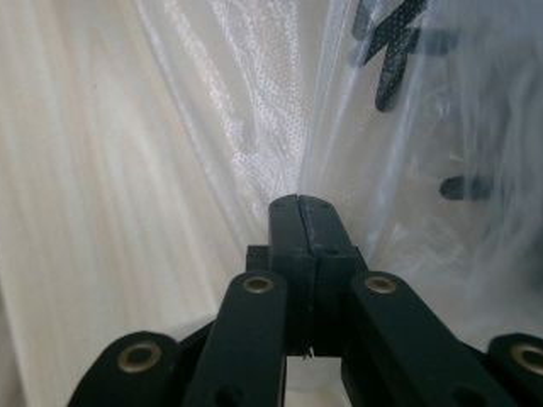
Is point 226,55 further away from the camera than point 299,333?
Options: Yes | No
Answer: Yes
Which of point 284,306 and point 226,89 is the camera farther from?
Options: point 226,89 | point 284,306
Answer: point 226,89
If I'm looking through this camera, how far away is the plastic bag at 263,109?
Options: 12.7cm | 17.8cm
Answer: 12.7cm
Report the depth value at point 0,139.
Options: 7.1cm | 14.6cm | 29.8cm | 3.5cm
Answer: 14.6cm
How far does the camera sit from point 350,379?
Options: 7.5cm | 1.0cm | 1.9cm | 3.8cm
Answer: 7.5cm
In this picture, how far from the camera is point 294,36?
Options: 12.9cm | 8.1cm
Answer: 12.9cm
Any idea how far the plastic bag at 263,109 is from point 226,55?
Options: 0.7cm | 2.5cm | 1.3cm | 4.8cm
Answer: 2.5cm
